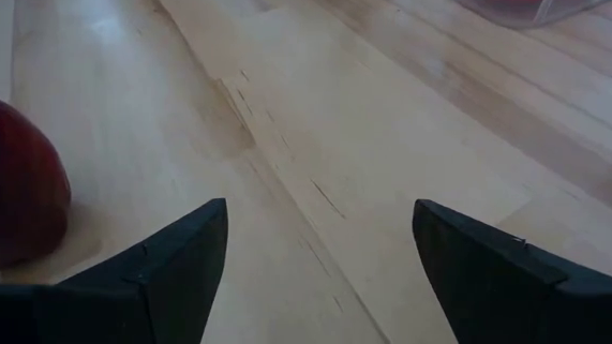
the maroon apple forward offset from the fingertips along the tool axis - 2.7 cm
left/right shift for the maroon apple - 12.4 cm to the left
